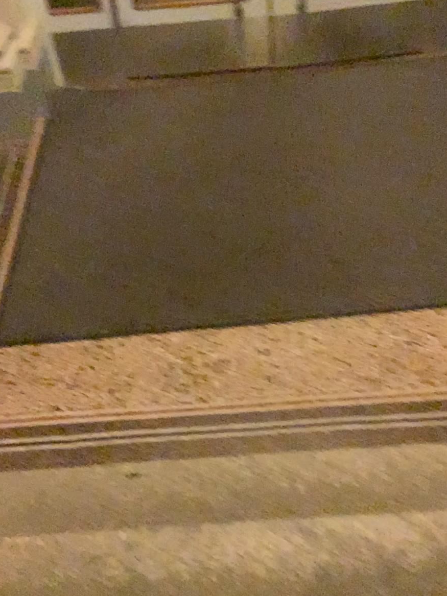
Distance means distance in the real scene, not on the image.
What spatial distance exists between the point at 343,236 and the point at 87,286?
1.13 m

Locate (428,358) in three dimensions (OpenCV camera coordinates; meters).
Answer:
(0.76, 0.22, 2.99)

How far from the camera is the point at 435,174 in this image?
3.80 meters

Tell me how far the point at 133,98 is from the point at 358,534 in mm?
3126

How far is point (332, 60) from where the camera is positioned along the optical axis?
463 centimetres

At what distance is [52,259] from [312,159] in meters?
1.35

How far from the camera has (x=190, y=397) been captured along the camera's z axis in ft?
9.81

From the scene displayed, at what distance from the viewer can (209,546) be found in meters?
2.26

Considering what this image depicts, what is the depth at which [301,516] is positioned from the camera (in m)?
2.36

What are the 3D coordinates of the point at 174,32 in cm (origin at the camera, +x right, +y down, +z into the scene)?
(-27, -150, 461)

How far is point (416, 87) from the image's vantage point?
4.40m

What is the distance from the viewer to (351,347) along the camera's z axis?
3.07 m

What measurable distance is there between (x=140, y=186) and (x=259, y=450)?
5.67 ft

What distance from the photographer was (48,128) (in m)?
4.50

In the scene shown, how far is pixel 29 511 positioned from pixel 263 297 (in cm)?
129

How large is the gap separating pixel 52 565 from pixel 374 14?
3440mm

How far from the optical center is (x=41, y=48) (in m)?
4.32

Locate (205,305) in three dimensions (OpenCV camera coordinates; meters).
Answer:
(-0.07, 0.03, 3.32)
